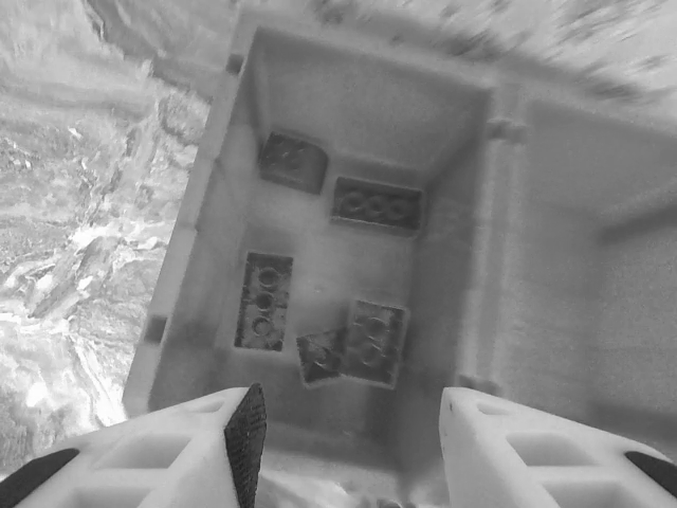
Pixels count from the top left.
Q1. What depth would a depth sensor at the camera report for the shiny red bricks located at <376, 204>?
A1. 29.6 cm

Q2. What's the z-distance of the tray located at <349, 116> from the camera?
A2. 27.6 cm

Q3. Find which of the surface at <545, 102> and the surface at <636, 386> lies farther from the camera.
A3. The surface at <636, 386>

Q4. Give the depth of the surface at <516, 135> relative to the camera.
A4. 22.1 cm

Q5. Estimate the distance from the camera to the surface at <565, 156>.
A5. 27.1 cm

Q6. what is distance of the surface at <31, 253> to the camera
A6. 28.2 cm

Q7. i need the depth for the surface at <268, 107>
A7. 27.1 cm

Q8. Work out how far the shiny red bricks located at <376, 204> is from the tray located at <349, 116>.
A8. 6.3 cm

